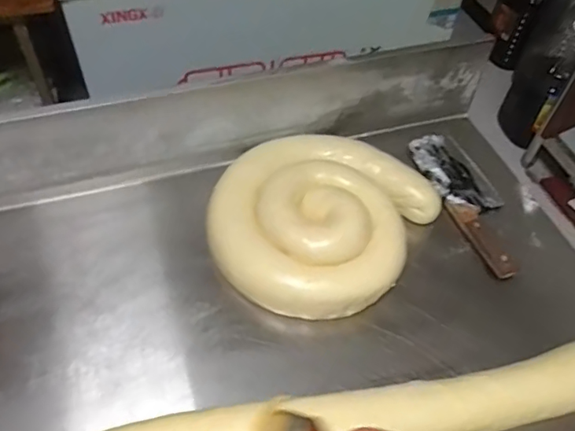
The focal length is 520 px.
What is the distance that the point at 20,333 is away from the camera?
635 mm

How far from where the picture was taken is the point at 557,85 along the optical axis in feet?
5.95

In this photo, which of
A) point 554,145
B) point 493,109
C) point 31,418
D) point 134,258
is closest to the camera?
point 31,418

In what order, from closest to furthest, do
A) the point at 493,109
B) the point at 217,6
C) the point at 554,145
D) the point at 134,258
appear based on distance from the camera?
1. the point at 134,258
2. the point at 217,6
3. the point at 554,145
4. the point at 493,109

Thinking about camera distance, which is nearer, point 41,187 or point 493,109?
point 41,187

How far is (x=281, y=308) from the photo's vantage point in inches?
25.20

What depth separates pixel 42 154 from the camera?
0.69m

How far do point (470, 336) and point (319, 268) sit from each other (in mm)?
205

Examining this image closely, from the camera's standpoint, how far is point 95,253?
0.70 m

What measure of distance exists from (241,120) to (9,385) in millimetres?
451

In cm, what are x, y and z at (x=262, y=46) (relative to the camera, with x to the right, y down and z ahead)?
(-6.7, -45.2, 138.1)

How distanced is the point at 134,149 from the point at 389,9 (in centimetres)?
93.3

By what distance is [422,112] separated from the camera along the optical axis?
2.878ft

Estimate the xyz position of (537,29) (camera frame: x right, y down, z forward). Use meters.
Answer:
(1.052, -0.782, 2.178)

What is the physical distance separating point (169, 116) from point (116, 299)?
25.8 centimetres

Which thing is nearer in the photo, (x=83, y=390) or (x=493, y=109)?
(x=83, y=390)

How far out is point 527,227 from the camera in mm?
761

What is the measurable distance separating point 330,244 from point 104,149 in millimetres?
337

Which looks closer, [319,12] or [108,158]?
[108,158]

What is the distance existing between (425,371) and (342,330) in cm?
10.7

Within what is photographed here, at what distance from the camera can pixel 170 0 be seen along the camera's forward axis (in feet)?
4.11

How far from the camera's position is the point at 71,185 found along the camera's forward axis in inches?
29.02

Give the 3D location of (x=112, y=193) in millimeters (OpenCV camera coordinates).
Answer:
(-260, -33, 772)
